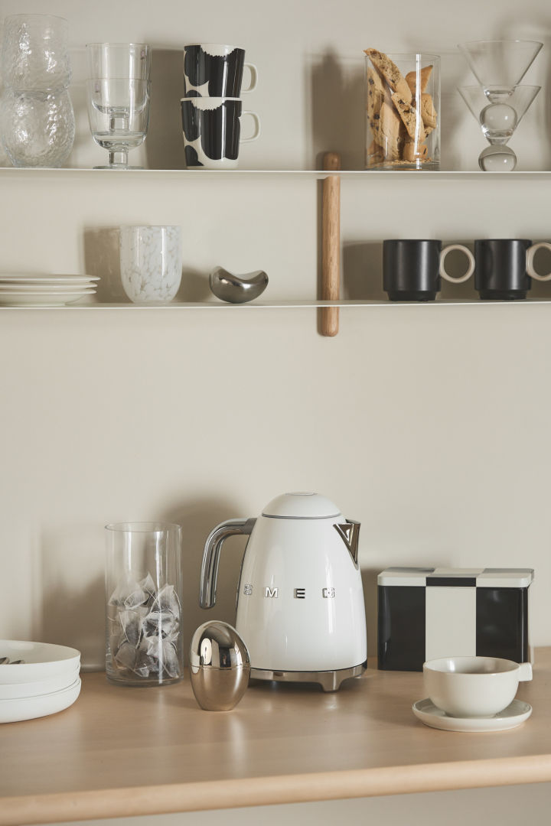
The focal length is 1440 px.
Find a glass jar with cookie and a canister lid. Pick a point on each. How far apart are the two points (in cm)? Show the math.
Glass jar with cookie: pixel (402, 111), depth ≈ 185.9 cm
Canister lid: pixel (456, 577), depth ≈ 188.7 cm
Difference across the image ≈ 60.9 cm
Depth difference = 188.7 - 185.9 = 2.8 cm
Straight-line distance = sqrt(difference across the image^2 + depth difference^2) = sqrt(60.9^2 + 2.8^2) = 61.0 cm
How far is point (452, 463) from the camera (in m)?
2.020
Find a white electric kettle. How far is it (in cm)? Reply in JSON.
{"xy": [297, 590], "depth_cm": 179.7}
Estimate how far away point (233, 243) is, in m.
1.947
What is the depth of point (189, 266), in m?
1.938
